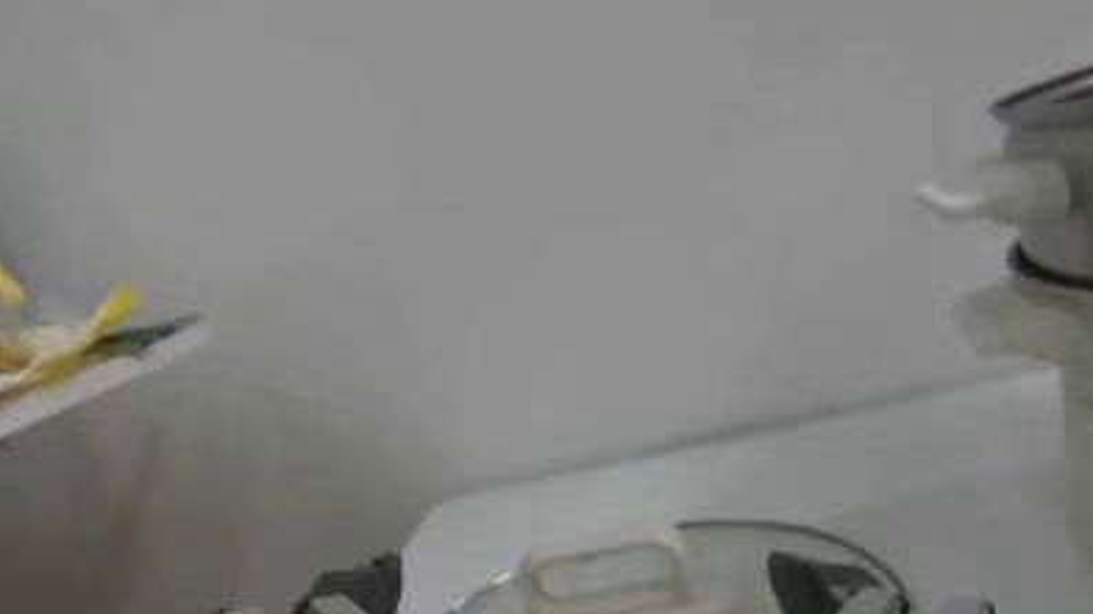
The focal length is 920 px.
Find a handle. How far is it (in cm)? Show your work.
Pixel: (1016, 190)
Edges: (922, 187), (1072, 197)
Apparent span = √((1072 − 922)² + (197 − 187)²) = 150 px
Real span ≈ 6.2 cm
Depth = focal length × real span / apparent span = 920 × 6.2 / 150 = 38.0 cm
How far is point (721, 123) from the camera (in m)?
0.70
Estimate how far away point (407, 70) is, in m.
0.74
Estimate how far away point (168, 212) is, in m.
0.81
